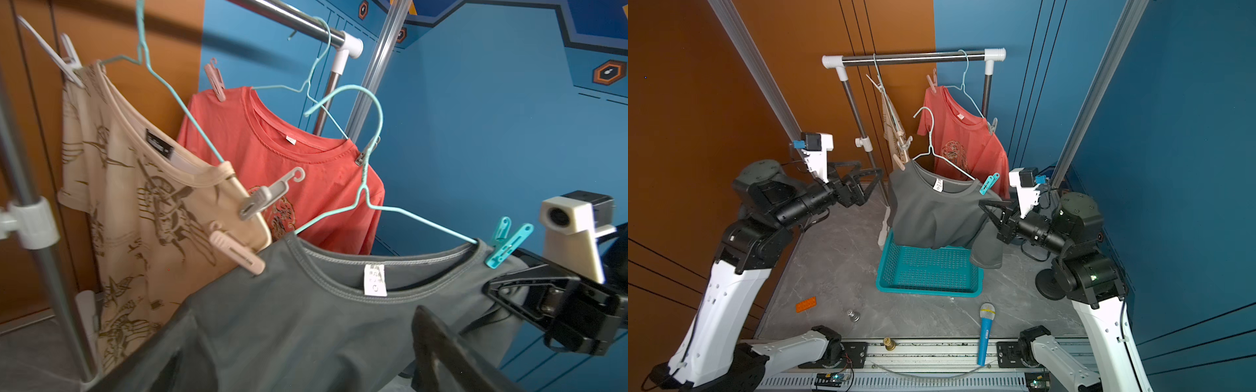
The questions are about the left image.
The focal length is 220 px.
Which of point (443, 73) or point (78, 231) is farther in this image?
point (443, 73)

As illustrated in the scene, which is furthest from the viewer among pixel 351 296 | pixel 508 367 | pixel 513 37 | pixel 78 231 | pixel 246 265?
pixel 508 367

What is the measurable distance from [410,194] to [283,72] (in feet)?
1.81

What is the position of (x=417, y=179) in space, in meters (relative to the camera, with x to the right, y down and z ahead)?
(0.348, -0.054, 0.760)

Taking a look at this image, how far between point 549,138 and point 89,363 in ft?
3.36

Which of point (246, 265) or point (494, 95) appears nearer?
point (246, 265)

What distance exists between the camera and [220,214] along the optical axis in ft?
0.67

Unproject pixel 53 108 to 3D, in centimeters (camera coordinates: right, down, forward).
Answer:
(-42.2, -13.3, 34.0)

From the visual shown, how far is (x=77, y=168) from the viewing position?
29.7 centimetres

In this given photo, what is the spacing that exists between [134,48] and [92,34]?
0.172 ft

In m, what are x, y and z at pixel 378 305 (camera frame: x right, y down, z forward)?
(0.067, 0.108, 0.238)

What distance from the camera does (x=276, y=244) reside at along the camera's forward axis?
0.21m

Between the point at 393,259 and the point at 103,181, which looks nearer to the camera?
the point at 393,259

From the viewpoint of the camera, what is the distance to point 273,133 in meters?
0.41

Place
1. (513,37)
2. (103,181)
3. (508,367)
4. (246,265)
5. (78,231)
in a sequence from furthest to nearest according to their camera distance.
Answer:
(508,367) > (513,37) > (78,231) > (103,181) > (246,265)

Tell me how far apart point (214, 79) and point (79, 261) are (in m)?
0.50

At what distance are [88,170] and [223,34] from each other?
34.3cm

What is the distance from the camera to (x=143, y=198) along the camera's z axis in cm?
28.3

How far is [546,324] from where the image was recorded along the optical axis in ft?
0.84

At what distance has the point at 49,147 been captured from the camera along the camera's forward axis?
1.177 feet

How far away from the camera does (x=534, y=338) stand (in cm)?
60.7

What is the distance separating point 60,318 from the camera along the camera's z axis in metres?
0.29

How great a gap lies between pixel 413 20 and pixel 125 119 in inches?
32.63
